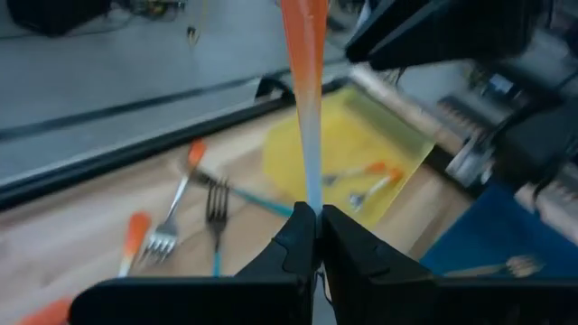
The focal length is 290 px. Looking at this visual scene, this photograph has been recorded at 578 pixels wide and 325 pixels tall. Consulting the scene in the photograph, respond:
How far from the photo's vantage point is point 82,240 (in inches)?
11.61

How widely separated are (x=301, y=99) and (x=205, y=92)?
1950 millimetres

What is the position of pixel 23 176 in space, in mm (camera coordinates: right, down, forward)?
(-286, 12, 308)

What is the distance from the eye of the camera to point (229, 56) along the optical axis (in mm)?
2339

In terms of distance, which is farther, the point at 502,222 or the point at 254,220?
the point at 502,222

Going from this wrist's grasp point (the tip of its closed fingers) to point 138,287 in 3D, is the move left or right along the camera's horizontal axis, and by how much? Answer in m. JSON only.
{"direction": "left", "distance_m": 0.028}

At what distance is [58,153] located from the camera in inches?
51.28

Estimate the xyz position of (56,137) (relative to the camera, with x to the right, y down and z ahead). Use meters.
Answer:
(-1.103, -0.130, 1.357)

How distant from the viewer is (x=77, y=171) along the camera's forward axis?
328 mm

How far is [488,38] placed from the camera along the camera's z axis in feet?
0.504

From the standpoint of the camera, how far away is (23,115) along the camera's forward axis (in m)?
1.393

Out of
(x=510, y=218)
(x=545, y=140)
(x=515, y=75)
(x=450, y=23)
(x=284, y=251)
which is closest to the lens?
(x=284, y=251)

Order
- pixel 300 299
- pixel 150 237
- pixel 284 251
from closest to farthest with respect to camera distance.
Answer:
pixel 300 299, pixel 284 251, pixel 150 237

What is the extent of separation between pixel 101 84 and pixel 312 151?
1994mm

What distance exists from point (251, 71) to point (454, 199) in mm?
2008

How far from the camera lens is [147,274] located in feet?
0.955

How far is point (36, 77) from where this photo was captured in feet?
5.194

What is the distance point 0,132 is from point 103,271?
153.2cm

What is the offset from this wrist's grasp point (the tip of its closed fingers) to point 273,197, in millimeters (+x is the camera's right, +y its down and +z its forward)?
(-35, 25, 293)

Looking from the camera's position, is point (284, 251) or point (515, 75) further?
point (515, 75)

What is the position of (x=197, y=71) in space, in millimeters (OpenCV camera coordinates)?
(-664, -660, 2055)

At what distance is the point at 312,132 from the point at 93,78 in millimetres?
2048

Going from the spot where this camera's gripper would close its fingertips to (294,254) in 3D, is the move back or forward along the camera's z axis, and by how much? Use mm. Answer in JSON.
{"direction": "back", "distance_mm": 42}

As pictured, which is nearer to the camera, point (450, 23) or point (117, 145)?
point (450, 23)

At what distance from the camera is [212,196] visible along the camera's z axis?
0.375 metres

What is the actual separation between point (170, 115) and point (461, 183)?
61.47 inches

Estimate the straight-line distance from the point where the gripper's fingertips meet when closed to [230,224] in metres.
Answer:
0.266
